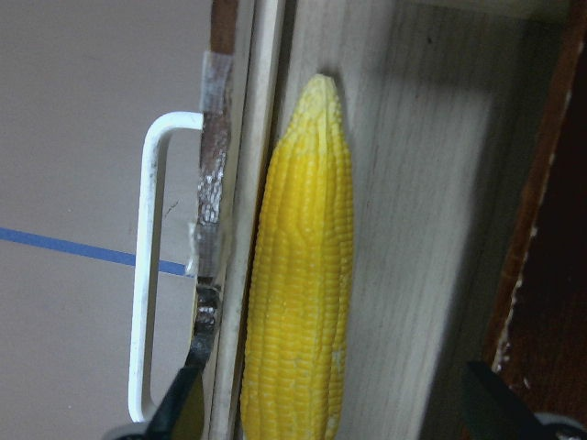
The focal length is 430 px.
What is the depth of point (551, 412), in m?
0.145
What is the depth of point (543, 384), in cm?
14.2
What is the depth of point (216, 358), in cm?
16.7
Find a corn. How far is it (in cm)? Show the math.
Position in the image: (303, 266)
Opposite edges: (255, 255), (351, 262)
Apparent size = √((351 − 255)² + (262 − 255)²) = 96 px
Real size ≈ 3.8 cm
Distance from the camera = focal length × real size ÷ apparent size = 430 × 3.8 ÷ 96 = 17.0 cm
